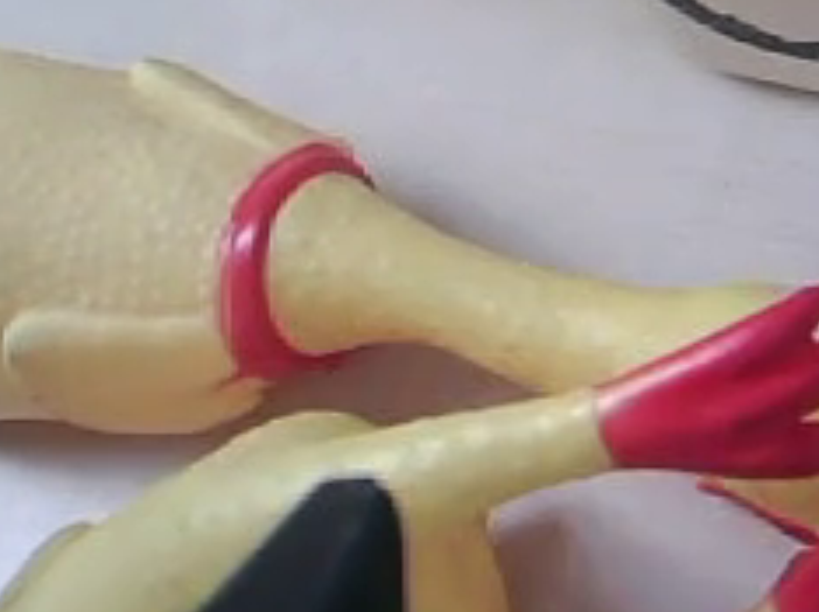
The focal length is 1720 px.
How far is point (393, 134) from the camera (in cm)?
43.0
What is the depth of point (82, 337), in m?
0.36
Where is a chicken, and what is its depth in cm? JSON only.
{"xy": [89, 246], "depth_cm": 36.1}
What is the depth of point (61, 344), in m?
0.36
